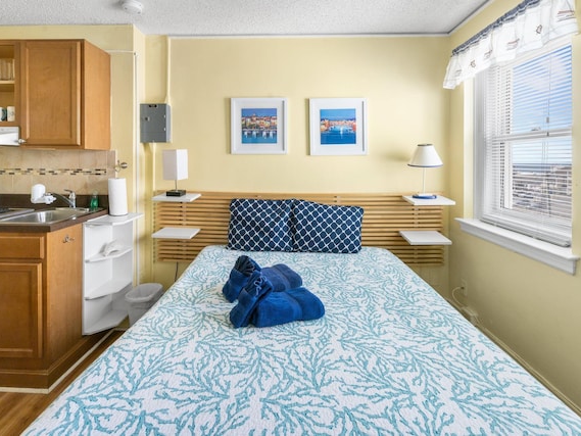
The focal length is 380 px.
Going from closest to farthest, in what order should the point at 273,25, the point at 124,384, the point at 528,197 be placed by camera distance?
the point at 124,384 → the point at 528,197 → the point at 273,25

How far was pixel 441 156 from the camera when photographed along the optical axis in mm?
3222

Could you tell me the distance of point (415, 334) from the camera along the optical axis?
150cm

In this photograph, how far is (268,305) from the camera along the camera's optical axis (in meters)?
1.56

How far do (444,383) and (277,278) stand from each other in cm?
100

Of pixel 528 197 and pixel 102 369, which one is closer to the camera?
pixel 102 369

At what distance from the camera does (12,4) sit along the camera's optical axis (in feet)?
8.58

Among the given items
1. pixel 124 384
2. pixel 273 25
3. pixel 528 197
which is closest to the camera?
pixel 124 384

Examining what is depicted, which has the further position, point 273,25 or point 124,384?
point 273,25

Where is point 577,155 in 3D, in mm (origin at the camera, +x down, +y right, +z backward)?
(-310, 1429, -1920)

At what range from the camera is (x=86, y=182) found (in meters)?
3.06

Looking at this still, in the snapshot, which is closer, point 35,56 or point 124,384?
point 124,384

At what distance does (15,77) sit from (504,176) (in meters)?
3.47

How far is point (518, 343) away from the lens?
239cm

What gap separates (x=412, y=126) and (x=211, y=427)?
9.39 feet

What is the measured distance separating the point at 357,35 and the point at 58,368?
3.23m

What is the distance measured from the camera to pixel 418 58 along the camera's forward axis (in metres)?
3.16

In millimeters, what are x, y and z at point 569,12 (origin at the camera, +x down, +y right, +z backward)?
(-992, 1348, -1864)

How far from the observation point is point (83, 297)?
264cm

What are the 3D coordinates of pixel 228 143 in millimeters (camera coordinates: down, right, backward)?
(-631, -528, -3243)

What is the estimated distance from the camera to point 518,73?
249 centimetres

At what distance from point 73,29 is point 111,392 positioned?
301 centimetres

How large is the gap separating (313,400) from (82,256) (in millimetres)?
2179
